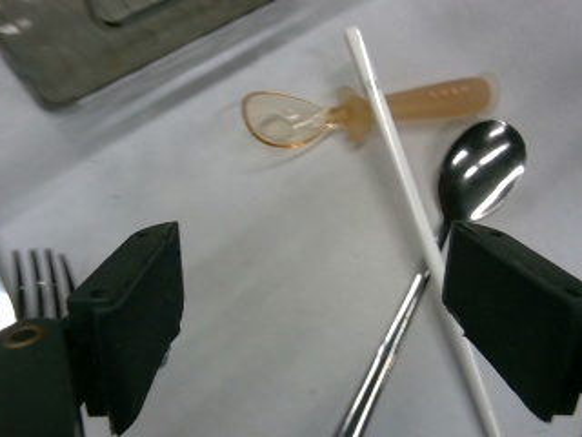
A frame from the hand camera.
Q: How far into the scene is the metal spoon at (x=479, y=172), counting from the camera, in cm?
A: 17.9
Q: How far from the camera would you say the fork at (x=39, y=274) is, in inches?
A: 5.8
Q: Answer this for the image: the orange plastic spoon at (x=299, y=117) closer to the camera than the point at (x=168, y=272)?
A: No.
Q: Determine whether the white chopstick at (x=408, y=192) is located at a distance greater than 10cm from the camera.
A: Yes.
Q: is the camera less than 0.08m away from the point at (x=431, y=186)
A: No.
